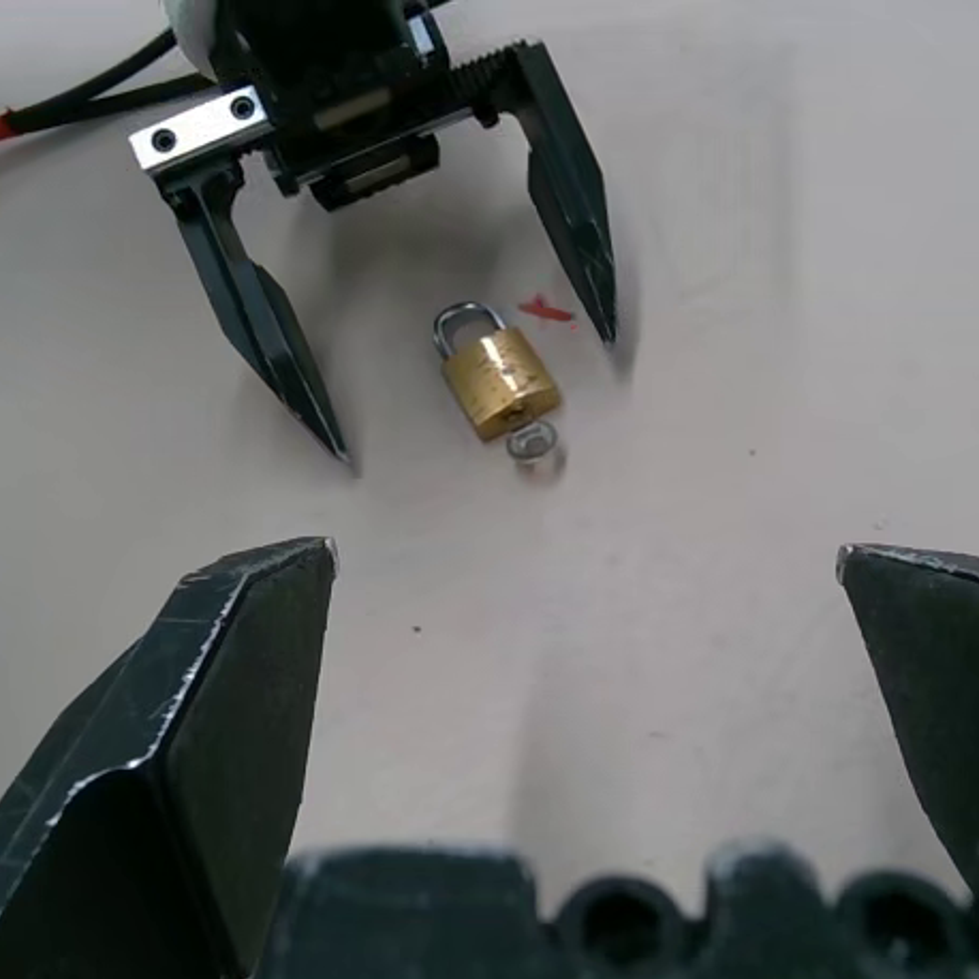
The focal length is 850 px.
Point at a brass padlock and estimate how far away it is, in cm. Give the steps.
Position in the image: (501, 383)
Edge pixels: (452, 387), (527, 342)
Size in pixels = sqrt((527 - 452)**2 + (387 - 342)**2) = 87 px
Real size ~ 2.2 cm
Depth = focal length * real size / size in pixels = 850 * 2.2 / 87 = 21.5 cm
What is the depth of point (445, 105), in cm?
19.9
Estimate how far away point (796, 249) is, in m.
0.220
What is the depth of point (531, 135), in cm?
20.8
